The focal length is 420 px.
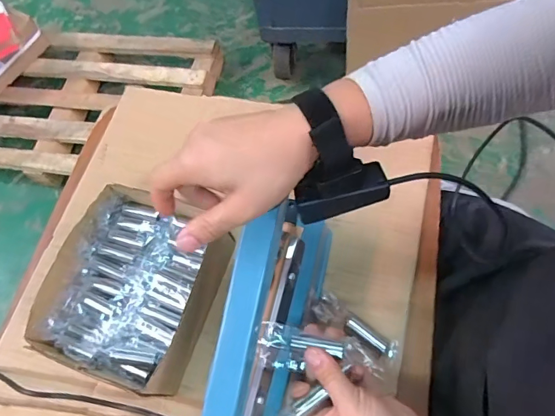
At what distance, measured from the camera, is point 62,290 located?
0.470 meters

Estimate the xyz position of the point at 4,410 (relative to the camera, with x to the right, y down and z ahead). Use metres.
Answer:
(-0.306, 0.227, 0.472)

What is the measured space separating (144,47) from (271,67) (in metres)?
0.409

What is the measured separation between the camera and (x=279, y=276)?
1.412 feet

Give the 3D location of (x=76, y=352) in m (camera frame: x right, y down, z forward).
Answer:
(-0.213, 0.153, 0.446)

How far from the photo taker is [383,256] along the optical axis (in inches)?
19.99

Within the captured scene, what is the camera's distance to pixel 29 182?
1316 millimetres

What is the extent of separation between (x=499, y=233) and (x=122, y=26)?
61.91 inches

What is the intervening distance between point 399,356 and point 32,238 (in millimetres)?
1129

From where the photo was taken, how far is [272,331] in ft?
1.312

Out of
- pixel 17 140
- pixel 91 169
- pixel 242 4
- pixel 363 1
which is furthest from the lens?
pixel 242 4

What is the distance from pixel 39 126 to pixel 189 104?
860 millimetres

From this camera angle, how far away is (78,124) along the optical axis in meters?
1.234

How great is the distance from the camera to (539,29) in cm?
28.0

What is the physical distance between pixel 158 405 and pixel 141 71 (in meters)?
1.110

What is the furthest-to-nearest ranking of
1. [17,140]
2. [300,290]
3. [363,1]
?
[17,140], [363,1], [300,290]

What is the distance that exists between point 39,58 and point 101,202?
1.150 m

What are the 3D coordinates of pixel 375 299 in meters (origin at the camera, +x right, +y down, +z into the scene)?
(0.112, 0.105, 0.486)

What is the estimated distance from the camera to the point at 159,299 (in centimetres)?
46.6

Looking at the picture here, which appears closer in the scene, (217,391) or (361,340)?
(217,391)

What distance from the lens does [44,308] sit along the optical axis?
0.451 metres

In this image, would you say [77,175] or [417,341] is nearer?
[417,341]

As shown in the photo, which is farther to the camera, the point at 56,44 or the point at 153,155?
the point at 56,44
